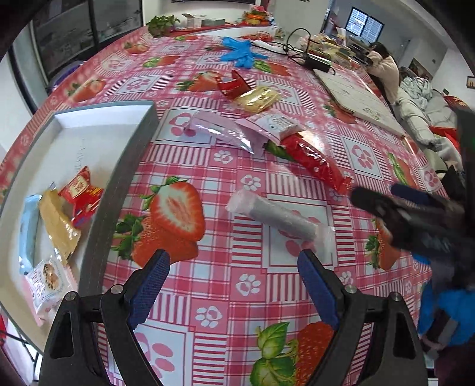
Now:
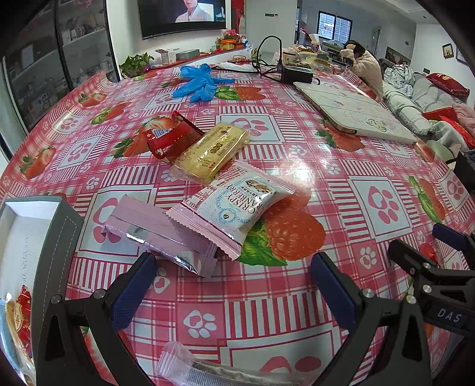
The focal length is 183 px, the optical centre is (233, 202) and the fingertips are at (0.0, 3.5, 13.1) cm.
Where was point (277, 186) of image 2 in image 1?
[297, 123]
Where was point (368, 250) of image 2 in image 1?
[348, 174]
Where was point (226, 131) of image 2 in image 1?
[266, 90]
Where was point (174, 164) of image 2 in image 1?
[233, 101]
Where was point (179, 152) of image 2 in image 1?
[237, 95]
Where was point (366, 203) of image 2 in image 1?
[350, 151]
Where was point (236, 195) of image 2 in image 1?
[276, 120]
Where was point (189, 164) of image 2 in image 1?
[245, 102]
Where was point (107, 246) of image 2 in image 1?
[183, 138]
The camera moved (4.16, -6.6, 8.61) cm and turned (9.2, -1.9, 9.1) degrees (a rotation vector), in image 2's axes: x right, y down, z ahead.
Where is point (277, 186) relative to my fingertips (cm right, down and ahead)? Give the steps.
Match in image 1: (297, 123)
Lens distortion: too large to triangulate
Depth ~ 13.1 cm
Right of the camera ~ 3.3 cm
Down from the camera ~ -1.2 cm
Offset = (right, down, depth) - fingertips = (3.3, -1.2, 13.1) - (0.0, 3.5, 13.1) = (3.3, -4.7, 0.0) cm
Between the fingers? no
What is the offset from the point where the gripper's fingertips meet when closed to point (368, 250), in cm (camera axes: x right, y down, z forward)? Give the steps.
Match in image 1: (348, 174)
Lens distortion: too large to triangulate
Depth ~ 11.1 cm
Right of the camera ~ 10.6 cm
Down from the camera ~ 3.7 cm
Offset = (right, down, depth) - fingertips = (10.6, 3.7, 11.1) - (0.0, 3.5, 13.1) = (10.6, 0.2, -2.0) cm
Between the fingers? no
